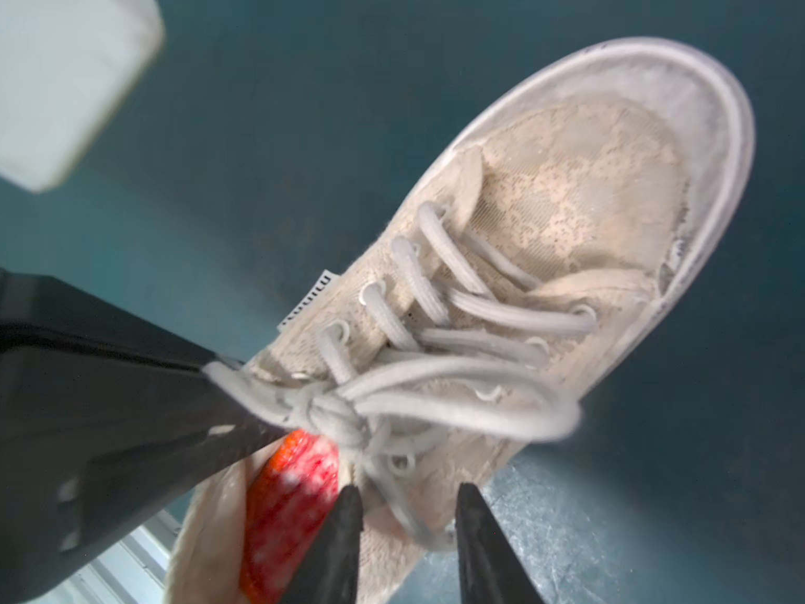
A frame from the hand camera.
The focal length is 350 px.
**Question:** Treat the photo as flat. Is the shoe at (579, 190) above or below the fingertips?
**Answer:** Above.

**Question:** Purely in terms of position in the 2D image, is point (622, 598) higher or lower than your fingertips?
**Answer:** Lower.

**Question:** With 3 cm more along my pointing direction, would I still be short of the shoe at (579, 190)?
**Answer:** Yes.

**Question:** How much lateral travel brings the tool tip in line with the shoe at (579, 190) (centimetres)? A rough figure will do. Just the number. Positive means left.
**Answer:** -6

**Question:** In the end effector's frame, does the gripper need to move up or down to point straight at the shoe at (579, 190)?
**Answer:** up

